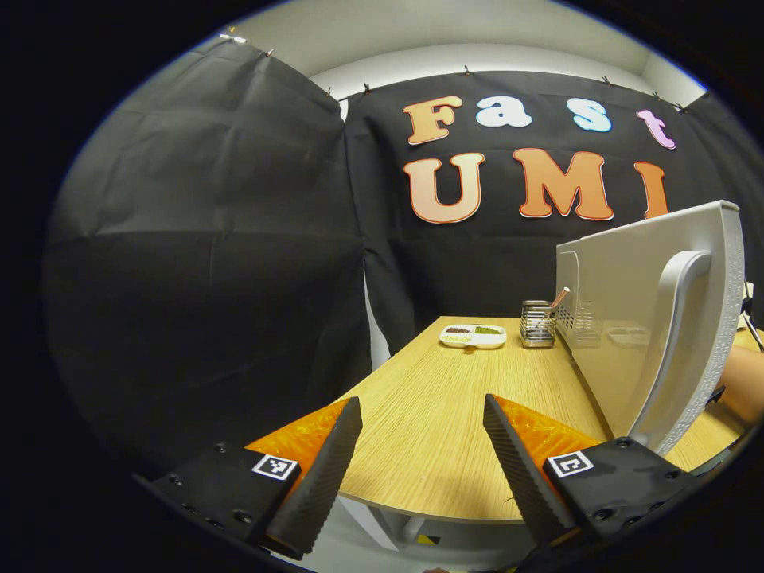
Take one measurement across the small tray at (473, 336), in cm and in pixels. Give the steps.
True span ≈ 16.9 cm
Opposite edges: (439, 335), (506, 337)
Span in pixels = sqrt((506 - 439)^2 + (337 - 335)^2) = 67 px
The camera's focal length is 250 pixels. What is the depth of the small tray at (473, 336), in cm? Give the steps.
Depth = focal length * true span / span in pixels = 250 * 16.9 / 67 = 63.1 cm
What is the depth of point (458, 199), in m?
0.887
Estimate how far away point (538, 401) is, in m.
0.300
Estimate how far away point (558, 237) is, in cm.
78.7
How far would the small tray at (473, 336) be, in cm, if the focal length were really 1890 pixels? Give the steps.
Depth = focal length * true span / span in pixels = 1890 * 16.9 / 67 = 476.7 cm
